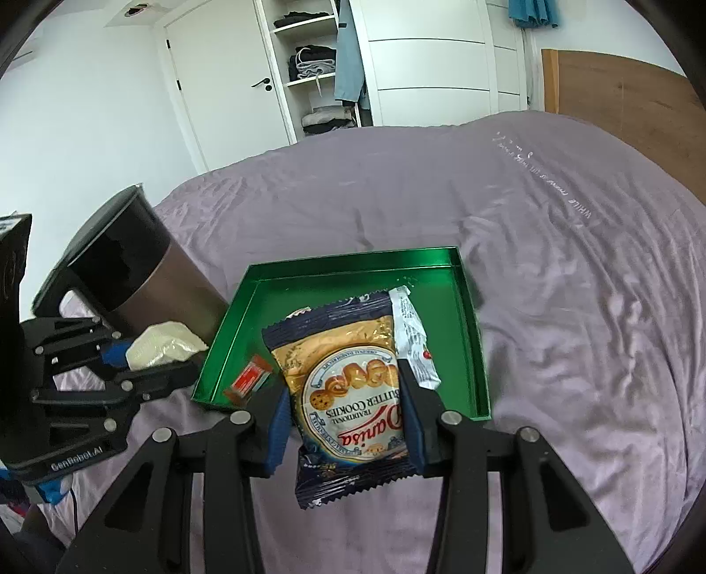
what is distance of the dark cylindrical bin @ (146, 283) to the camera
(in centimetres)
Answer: 22.1cm
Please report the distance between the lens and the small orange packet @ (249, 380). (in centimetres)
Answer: 27.6cm
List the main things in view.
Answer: Two black grippers, a cookie packet, a green tray, small wrappers, a dark cylindrical container, a bed, a wooden headboard, a white door, and a wardrobe with clothes are in view.
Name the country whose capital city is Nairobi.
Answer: Kenya
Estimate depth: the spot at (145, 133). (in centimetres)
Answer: 135.0cm
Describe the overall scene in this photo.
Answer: A robot gripper holds up a packet of butter cookies in a bedroom, above a bed with a wrinkled greyish-purple cover. Behind the packet are a shiny green tray and a dark cylindrical container, with another gripper at the left holding something pale. A white door, open shelves with folded clothes and white wardrobe doors are in the background.
